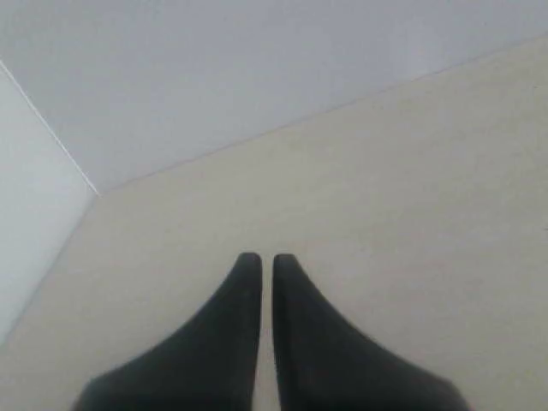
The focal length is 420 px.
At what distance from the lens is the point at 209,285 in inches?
16.61

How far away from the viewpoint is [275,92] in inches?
23.72

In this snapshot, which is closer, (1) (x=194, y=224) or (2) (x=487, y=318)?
(2) (x=487, y=318)

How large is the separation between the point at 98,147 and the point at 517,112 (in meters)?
0.568

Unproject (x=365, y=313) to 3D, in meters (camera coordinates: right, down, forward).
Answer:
(0.071, 0.098, 0.326)

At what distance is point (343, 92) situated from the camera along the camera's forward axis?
607 mm

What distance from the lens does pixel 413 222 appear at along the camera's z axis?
0.387m

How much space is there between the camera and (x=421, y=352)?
28.5 centimetres

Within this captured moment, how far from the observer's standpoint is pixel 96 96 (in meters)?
0.605

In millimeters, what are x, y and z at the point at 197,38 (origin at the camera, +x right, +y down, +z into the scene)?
(-99, -195, 559)

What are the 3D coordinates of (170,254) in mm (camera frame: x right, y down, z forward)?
(-119, 80, 492)

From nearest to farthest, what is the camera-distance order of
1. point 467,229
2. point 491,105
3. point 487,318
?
point 487,318 → point 467,229 → point 491,105

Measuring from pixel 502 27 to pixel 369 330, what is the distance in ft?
1.520

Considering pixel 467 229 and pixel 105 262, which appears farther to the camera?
pixel 105 262

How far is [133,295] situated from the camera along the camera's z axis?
0.456 metres

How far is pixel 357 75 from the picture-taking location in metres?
0.592

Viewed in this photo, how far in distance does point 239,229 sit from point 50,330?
0.230 meters

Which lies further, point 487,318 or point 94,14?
point 94,14

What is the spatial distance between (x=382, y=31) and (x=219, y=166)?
293mm

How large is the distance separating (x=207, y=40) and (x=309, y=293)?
0.523 metres

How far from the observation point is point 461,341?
280mm

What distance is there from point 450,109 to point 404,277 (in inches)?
10.55

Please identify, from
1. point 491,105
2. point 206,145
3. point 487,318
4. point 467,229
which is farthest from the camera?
point 206,145
